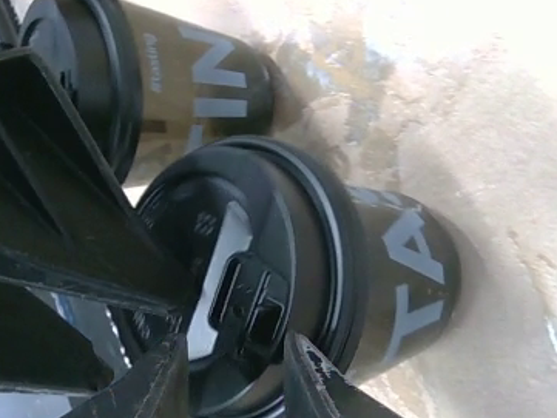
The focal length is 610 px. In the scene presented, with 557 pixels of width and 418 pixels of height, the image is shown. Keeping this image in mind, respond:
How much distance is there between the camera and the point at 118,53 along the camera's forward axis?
0.23 metres

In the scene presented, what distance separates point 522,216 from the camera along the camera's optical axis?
0.21 meters

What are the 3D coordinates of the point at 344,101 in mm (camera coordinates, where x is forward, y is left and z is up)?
(272, -28, 46)

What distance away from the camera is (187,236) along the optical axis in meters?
0.18

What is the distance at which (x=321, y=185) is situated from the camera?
16.5 centimetres

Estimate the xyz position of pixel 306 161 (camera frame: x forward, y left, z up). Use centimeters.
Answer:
(17.2, -0.7, 1.3)

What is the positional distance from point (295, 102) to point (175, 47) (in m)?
0.07

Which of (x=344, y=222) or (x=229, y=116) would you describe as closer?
(x=344, y=222)

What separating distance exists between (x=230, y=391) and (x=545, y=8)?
0.519 feet

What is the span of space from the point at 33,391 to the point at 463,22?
0.647 feet

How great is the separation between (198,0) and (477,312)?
0.23 m

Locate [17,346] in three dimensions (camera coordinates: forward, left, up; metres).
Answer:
(0.192, 0.086, -0.045)

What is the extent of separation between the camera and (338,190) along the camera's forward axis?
0.17m

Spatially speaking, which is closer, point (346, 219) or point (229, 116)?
point (346, 219)

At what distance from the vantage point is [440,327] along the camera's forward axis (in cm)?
22.6

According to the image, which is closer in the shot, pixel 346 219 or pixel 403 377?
pixel 346 219

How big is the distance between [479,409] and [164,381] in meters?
0.16

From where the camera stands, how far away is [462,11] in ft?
0.76

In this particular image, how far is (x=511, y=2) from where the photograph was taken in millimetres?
217

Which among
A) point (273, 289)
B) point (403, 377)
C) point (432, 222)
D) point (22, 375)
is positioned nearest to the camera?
point (273, 289)

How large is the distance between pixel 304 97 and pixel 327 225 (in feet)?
0.46

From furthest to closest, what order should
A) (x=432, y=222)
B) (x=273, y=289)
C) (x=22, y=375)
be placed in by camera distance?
(x=432, y=222)
(x=22, y=375)
(x=273, y=289)

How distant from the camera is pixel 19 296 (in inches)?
8.04
